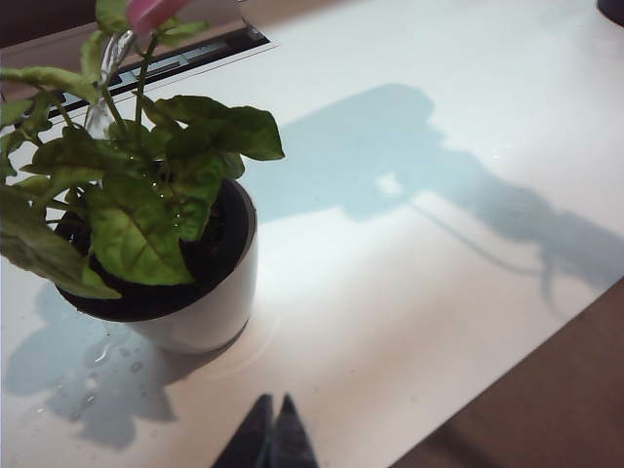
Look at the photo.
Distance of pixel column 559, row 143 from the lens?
Around 55.3 cm.
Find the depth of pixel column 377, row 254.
The depth is 45.4 cm.
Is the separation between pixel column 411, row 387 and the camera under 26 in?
Yes.
